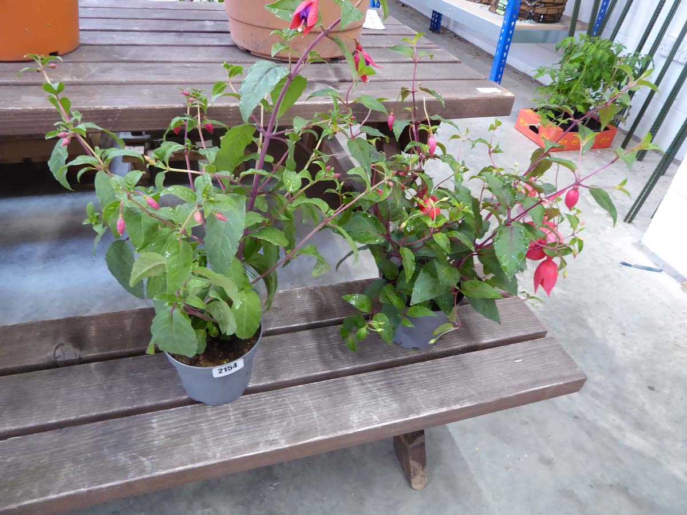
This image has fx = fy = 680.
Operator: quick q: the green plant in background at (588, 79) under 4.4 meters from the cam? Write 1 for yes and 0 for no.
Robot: 1
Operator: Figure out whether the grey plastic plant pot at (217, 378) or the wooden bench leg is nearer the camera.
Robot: grey plastic plant pot
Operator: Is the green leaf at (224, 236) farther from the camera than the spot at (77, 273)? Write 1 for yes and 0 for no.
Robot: 0
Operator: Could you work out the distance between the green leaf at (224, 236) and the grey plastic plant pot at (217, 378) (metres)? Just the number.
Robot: 0.25
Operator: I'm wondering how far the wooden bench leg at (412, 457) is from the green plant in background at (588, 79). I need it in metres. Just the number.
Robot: 1.84
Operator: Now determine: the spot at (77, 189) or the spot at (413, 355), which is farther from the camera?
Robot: spot at (77, 189)
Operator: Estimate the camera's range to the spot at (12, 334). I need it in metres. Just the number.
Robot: 1.07
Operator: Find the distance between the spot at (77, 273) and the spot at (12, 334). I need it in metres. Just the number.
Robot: 0.72
